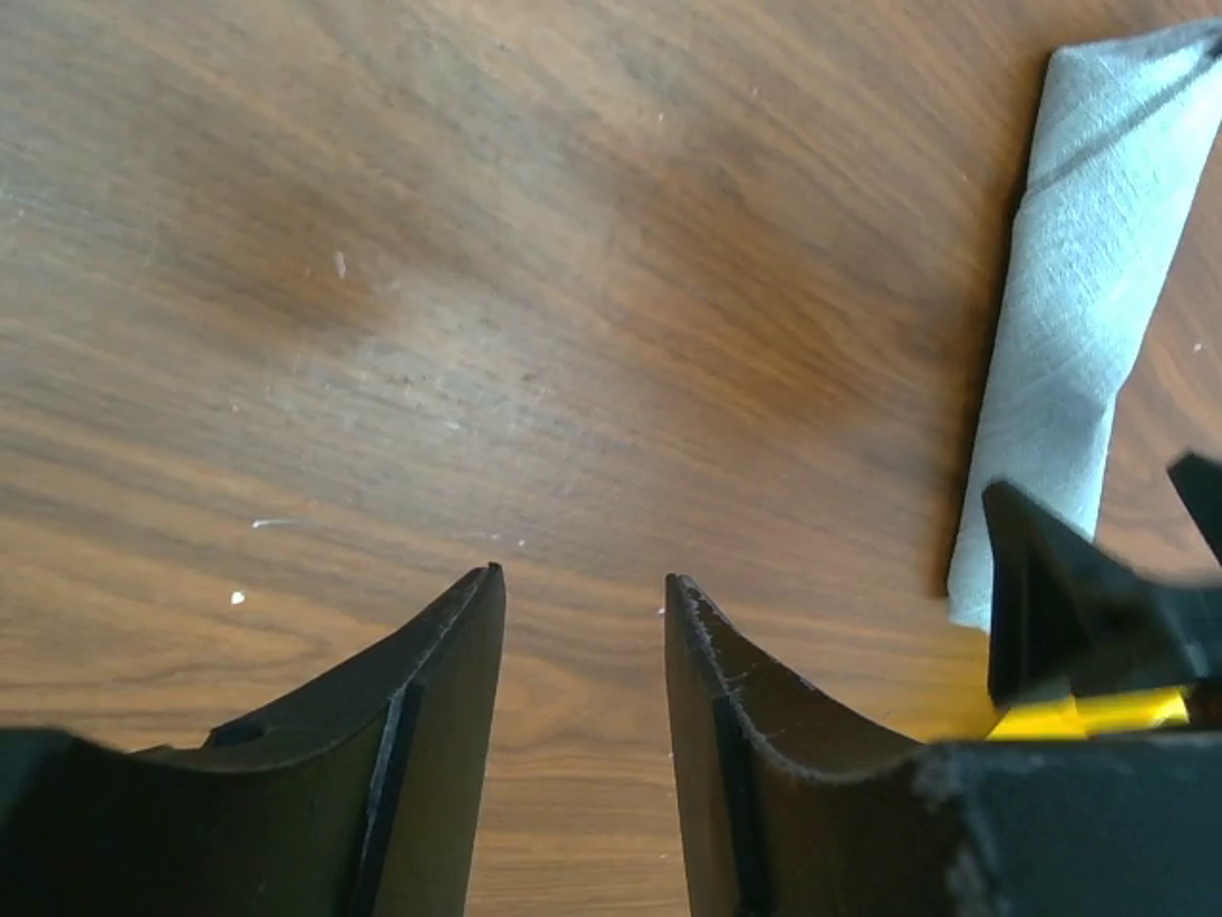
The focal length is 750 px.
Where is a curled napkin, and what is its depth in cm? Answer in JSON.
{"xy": [1131, 109], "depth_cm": 22.8}
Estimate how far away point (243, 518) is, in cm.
20.5
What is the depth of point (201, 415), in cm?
18.8
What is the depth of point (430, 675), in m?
0.091
